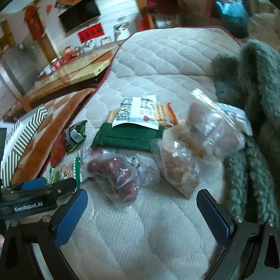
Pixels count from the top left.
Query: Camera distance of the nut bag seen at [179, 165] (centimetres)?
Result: About 13.7 centimetres.
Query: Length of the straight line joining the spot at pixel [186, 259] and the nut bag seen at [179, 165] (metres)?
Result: About 0.117 metres.
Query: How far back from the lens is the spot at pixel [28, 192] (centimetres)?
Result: About 9.3 centimetres.
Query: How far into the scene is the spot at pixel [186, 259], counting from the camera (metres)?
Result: About 0.100 metres.
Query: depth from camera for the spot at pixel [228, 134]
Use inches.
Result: About 5.0 inches.
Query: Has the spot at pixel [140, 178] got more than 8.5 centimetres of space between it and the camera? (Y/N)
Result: Y.
